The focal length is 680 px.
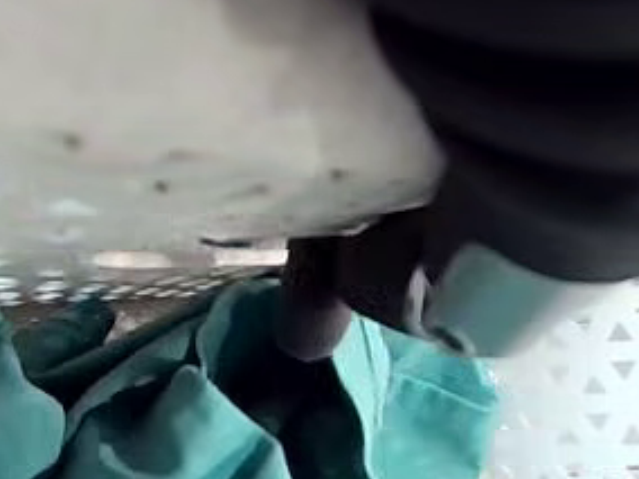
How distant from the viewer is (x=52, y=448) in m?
0.092

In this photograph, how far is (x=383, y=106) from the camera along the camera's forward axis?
0.062 m

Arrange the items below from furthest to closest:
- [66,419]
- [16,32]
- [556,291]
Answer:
[66,419] > [556,291] > [16,32]

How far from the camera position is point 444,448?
21.0 centimetres

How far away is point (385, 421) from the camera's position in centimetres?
19.4

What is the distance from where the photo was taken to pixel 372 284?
0.307 feet

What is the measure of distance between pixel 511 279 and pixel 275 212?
2.6 cm

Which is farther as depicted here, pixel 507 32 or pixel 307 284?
pixel 307 284

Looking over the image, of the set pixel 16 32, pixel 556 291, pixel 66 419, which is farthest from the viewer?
pixel 66 419

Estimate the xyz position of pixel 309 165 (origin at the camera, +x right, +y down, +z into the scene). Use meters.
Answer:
(-0.001, -0.007, 0.063)

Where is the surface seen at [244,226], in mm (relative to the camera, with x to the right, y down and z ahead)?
(-9, -2, 84)

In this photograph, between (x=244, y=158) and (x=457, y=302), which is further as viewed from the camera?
(x=457, y=302)

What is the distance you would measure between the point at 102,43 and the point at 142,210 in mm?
27

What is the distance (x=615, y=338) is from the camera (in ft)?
0.728

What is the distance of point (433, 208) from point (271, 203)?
1.8 cm

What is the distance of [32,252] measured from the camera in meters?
0.080

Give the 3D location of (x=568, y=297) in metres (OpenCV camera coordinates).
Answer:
(0.025, 0.006, 0.075)

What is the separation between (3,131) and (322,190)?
0.033 meters

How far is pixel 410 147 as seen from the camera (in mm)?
68

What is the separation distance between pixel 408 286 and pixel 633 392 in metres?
0.161

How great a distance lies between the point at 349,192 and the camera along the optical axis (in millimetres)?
73

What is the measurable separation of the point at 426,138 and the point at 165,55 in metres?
0.030

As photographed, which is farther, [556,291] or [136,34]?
[556,291]
